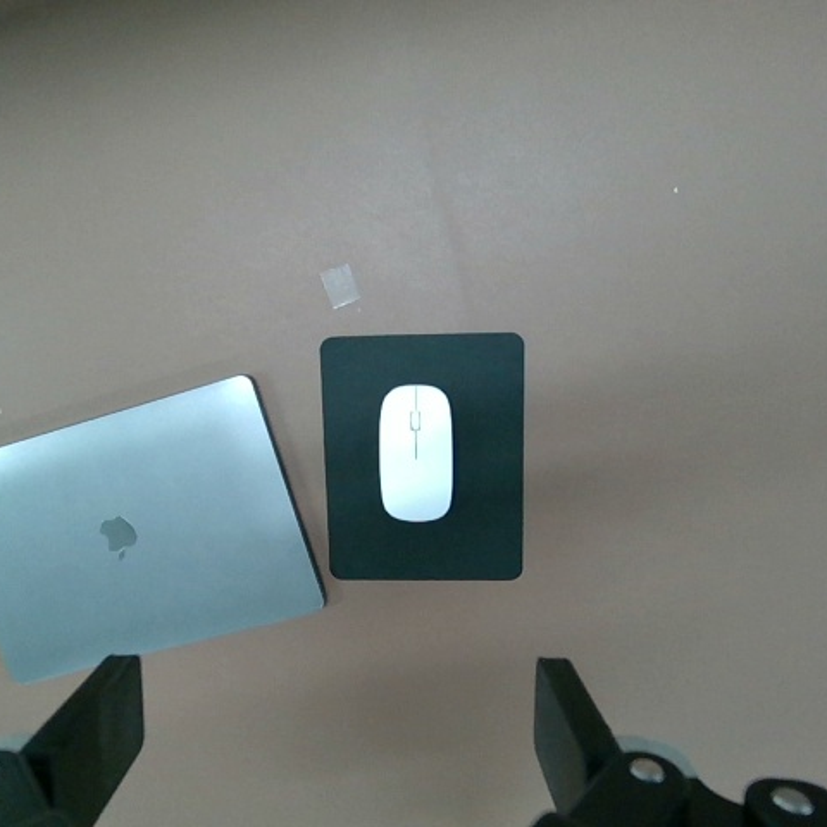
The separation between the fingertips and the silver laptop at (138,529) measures 44.9 cm.
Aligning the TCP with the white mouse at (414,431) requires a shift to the right.
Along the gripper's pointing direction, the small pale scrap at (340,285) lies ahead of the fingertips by 37.6 cm.
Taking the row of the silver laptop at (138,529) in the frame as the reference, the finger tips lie below it.
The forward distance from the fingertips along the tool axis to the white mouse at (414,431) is 37.9 cm.
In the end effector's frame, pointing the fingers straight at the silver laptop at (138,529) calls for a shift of 19.8 cm to the left and 6.5 cm down.
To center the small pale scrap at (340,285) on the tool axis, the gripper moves 2.4 cm to the left and 13.7 cm up.
